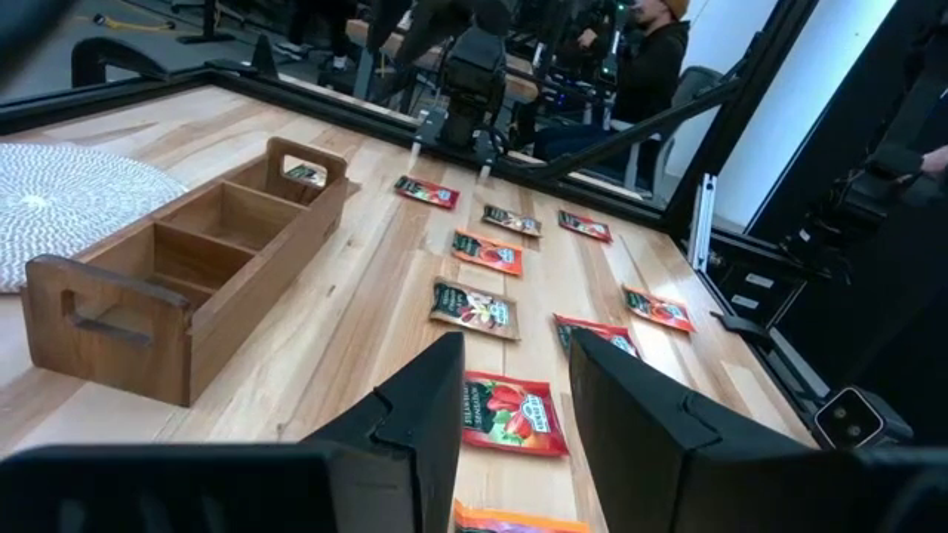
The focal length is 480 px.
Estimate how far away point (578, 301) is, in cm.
47.7
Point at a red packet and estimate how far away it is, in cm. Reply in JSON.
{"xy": [511, 422], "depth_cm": 30.4}
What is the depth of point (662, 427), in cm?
6.4
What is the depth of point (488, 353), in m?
0.362
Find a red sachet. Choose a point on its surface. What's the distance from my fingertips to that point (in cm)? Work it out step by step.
Where the fingertips would meet: at (521, 355), depth ≈ 11.0 cm
Red sachet: at (412, 187), depth ≈ 58.7 cm
Forward = object depth − fingertip depth = 58.7 − 11.0 = 47.7 cm
Right of the fingertips ≈ -8.8 cm
Down from the fingertips ≈ -12.2 cm
Straight-line distance = √(forward² + right² + down²) = √(47.7² + (-8.8)² + (-12.2)²) = 50.0 cm
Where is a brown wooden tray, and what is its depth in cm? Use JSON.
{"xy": [142, 310], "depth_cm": 21.4}
